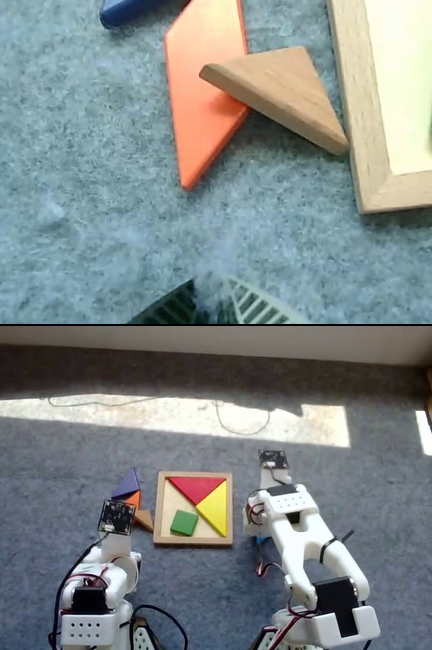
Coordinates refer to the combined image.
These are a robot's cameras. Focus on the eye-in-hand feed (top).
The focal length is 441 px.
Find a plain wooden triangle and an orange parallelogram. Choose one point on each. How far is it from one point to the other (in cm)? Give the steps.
Plain wooden triangle: at (276, 88), depth ≈ 12.1 cm
Orange parallelogram: at (205, 86), depth ≈ 13.0 cm
Gap across the image ≈ 2.1 cm
Depth gap = 13.0 - 12.1 = 0.9 cm
Straight-line distance = √(gap across the image² + depth gap²) = √(2.1² + 0.9²) = 2.3 cm
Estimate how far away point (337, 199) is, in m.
0.132
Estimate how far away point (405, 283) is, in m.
0.128
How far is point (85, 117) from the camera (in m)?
0.142
